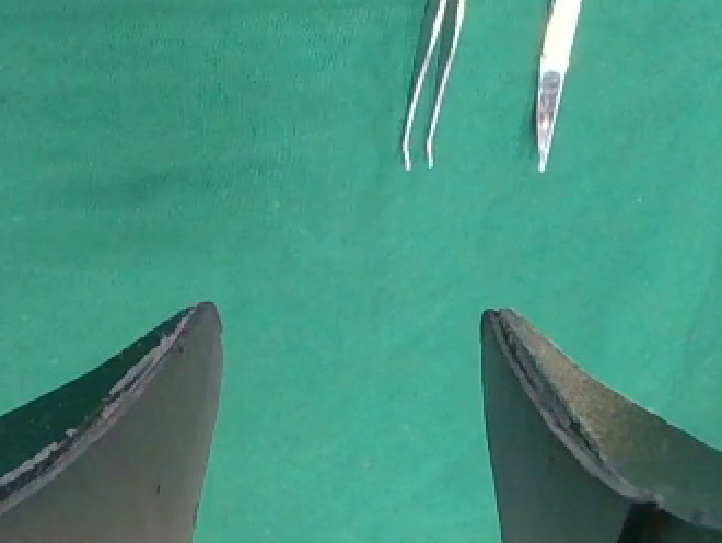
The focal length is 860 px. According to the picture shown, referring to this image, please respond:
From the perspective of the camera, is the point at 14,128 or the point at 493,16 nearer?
the point at 14,128

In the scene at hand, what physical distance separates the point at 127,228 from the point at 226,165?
0.03 m

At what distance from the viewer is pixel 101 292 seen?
26.3 cm

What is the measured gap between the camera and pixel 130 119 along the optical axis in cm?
23.7

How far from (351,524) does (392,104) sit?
19.6cm

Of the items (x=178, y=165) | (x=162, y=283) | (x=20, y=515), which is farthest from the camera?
(x=162, y=283)

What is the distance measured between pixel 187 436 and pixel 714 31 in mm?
268

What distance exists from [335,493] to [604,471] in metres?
0.30

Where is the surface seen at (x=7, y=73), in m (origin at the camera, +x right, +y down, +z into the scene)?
(-0.089, -0.050, 0.216)

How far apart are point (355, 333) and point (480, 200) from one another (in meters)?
0.07

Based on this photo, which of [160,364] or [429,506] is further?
[429,506]

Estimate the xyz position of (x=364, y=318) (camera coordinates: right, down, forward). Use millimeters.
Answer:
(1, 17, 315)

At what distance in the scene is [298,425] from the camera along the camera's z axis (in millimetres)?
331

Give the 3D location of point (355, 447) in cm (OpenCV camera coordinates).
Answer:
(-0.2, 7.1, 35.3)

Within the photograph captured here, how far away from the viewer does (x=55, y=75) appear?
0.22m

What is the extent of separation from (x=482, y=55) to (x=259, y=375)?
0.442ft

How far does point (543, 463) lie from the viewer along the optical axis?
0.316 ft

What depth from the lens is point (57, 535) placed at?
3.09 inches

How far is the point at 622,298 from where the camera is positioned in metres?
0.38

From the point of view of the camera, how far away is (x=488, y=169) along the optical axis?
303 mm

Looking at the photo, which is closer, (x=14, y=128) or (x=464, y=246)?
(x=14, y=128)

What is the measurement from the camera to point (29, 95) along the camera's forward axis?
222 millimetres

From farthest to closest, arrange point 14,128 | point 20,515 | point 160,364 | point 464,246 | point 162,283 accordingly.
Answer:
point 464,246, point 162,283, point 14,128, point 160,364, point 20,515
